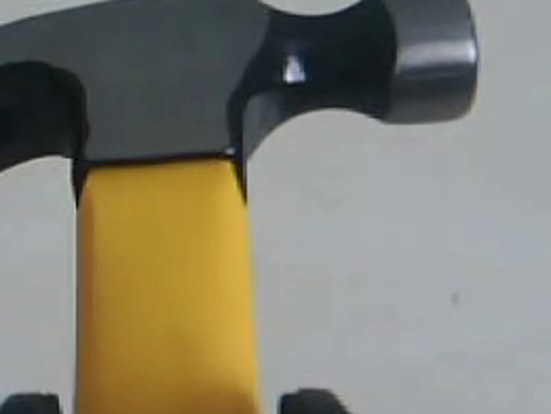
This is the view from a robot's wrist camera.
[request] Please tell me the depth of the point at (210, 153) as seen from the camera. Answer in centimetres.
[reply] 12.1
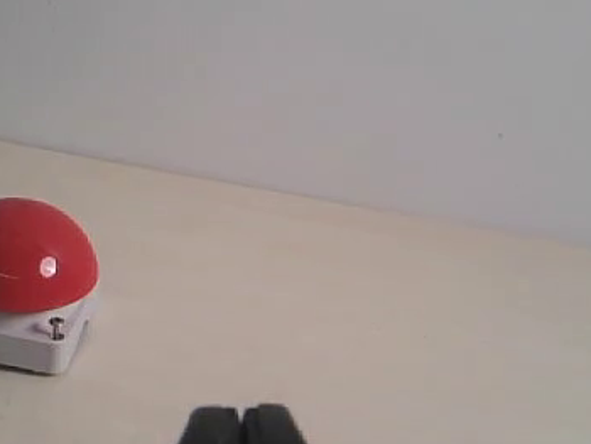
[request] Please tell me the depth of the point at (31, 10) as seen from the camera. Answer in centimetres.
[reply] 66.5
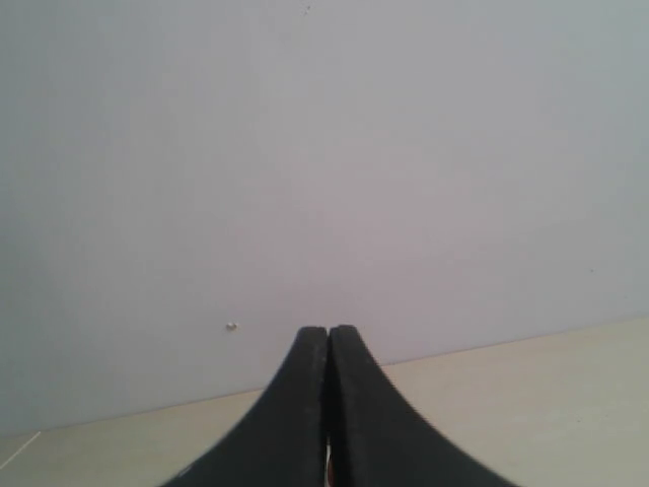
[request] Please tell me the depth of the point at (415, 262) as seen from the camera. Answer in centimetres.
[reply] 72.2
